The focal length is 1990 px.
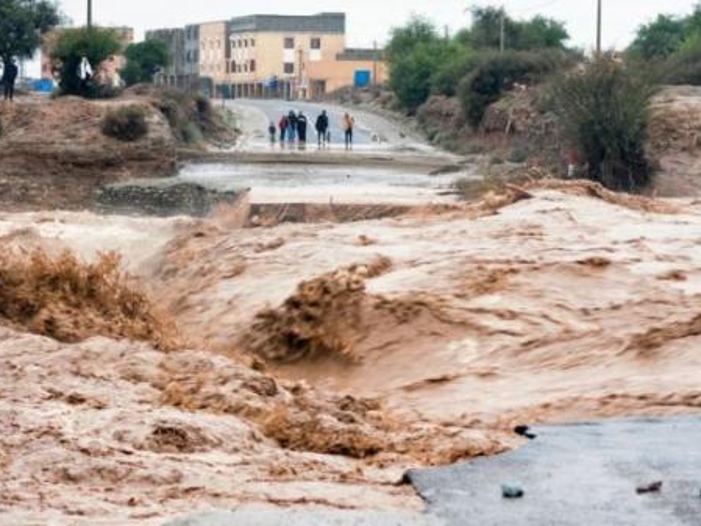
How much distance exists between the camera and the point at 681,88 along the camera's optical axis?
6238 centimetres

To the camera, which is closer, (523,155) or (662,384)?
(662,384)

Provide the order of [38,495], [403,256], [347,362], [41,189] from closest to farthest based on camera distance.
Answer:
[38,495], [347,362], [403,256], [41,189]

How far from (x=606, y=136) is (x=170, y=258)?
19.4 meters

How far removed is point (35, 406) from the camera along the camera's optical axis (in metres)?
13.4

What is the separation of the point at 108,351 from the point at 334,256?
8.01 m

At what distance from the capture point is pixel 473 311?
65.9 ft

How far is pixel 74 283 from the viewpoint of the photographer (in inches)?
808

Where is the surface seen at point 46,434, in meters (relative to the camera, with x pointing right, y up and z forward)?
(-1.86, -1.05, 12.13)

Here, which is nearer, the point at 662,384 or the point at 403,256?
the point at 662,384

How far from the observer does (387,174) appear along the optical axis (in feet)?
165

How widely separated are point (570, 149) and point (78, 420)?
35403 millimetres

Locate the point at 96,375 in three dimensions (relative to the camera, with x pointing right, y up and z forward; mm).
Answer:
(-2011, -888, 15668)

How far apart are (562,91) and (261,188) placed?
813cm

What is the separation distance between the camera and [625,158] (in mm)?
45722

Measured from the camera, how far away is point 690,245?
24000mm

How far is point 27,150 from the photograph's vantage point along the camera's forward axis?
174 ft

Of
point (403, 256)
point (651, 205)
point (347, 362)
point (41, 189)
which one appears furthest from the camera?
point (41, 189)

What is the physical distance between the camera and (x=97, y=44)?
69191 millimetres

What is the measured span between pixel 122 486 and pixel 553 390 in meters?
6.33

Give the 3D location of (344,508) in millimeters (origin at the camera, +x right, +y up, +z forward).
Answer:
(-33, -1285, 10415)

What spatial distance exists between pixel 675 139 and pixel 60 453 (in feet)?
129

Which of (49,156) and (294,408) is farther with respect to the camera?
(49,156)
